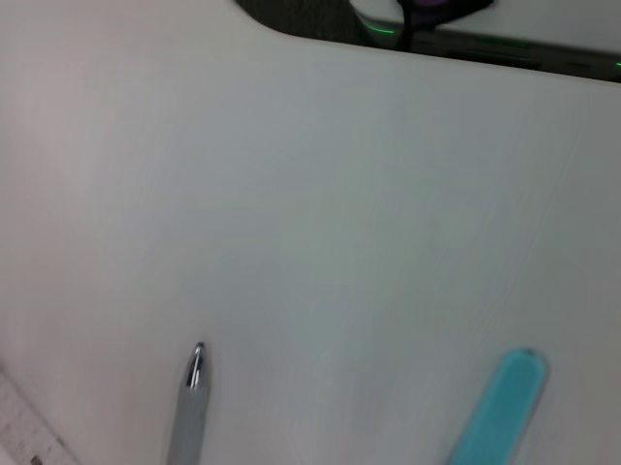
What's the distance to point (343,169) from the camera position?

Maybe 8.4 in.

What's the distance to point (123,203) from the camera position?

Maybe 9.3 in.

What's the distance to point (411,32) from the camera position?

Maybe 26.9 in.

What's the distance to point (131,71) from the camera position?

Maybe 8.9 in.

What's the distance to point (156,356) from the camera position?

Maybe 9.6 in.

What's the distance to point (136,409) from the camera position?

Maybe 9.8 in.

